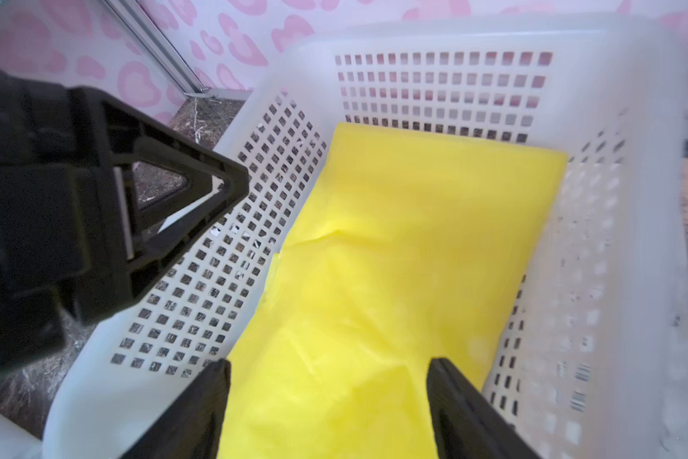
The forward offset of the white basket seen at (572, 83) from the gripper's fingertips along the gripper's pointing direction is 5.3 inches.
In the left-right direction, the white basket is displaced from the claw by 6.2 inches right.
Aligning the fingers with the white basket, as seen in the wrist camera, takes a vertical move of 3.1 inches up.
